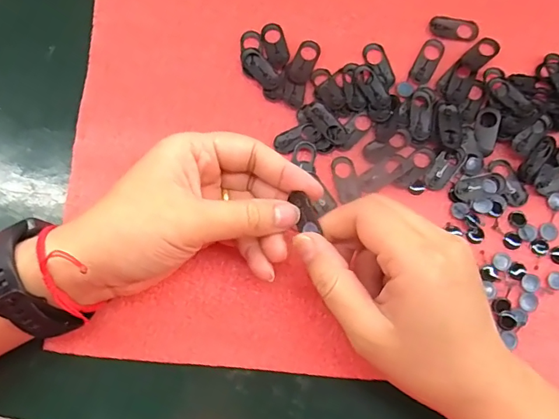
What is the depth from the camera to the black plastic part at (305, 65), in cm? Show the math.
Opposite edges: (312, 40), (294, 84)
Physical size parallel to the image plane ≈ 3.0 cm
Size in pixels = √((312 − 294)² + (84 − 40)²) = 48 px
Focal length ≈ 460 px
Depth = focal length × physical size / size in pixels = 460 × 3.0 / 48 = 28.8 cm
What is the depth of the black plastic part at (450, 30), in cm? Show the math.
Opposite edges: (428, 26), (478, 32)
Physical size parallel to the image plane ≈ 3.3 cm
Size in pixels = √((478 − 428)² + (32 − 26)²) = 50 px
Depth = focal length × physical size / size in pixels = 460 × 3.3 / 50 = 30.4 cm
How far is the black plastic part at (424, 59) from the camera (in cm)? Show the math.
Opposite edges: (438, 39), (415, 83)
Physical size parallel to the image plane ≈ 3.2 cm
Size in pixels = √((438 − 415)² + (83 − 39)²) = 50 px
Depth = focal length × physical size / size in pixels = 460 × 3.2 / 50 = 29.4 cm
